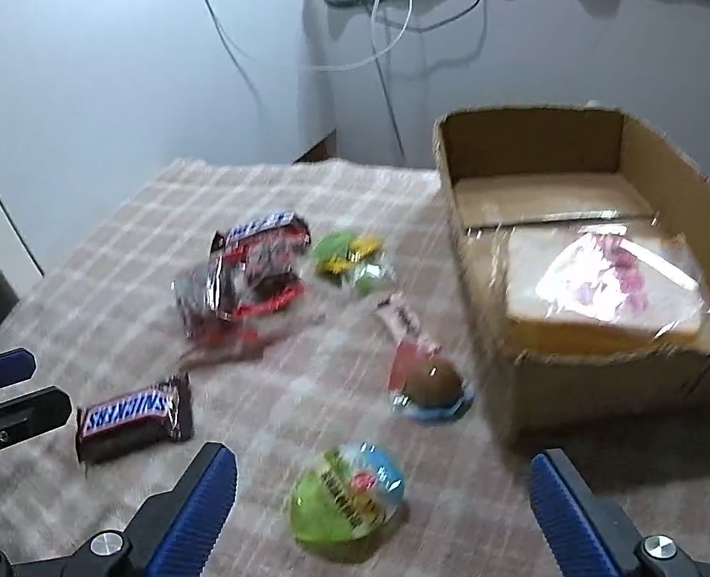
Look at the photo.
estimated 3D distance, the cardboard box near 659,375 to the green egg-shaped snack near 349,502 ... 132 millimeters.
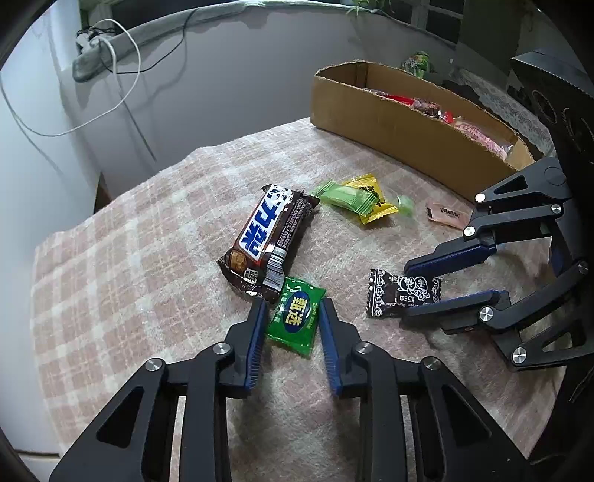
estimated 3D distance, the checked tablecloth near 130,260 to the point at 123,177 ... 535 millimeters.
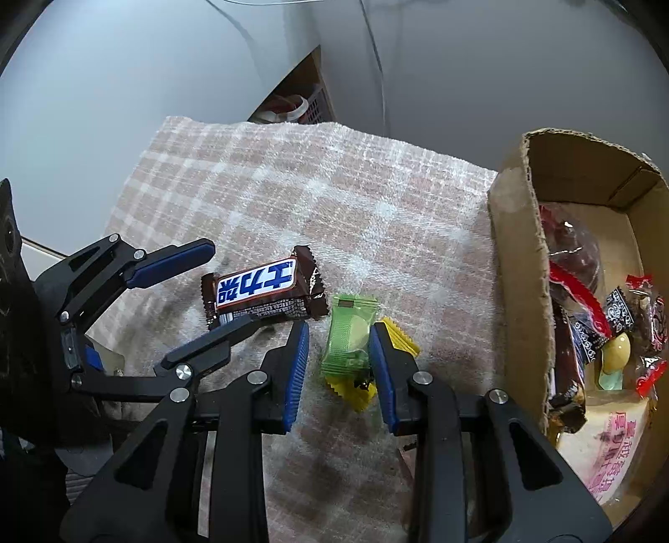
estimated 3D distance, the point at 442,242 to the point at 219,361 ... 134 millimeters.
